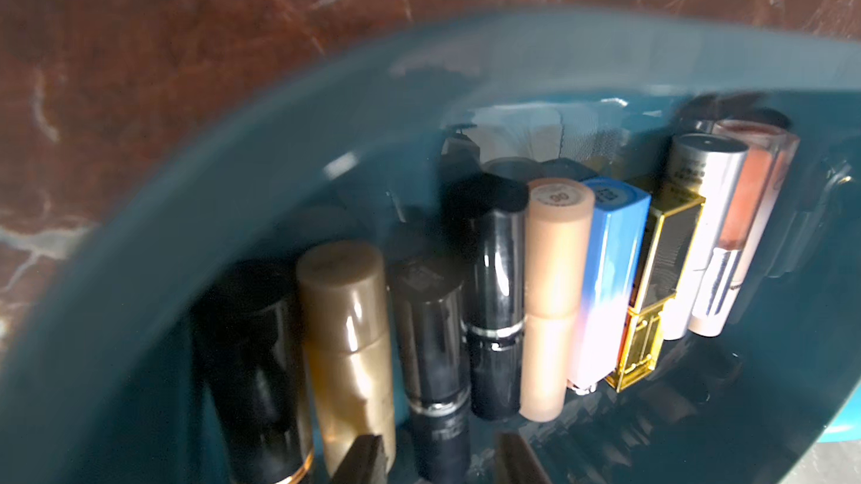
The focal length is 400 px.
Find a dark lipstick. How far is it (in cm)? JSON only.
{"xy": [436, 368], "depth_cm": 11.0}
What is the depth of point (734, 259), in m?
0.162
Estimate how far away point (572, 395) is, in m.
0.185
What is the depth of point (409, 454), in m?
0.145
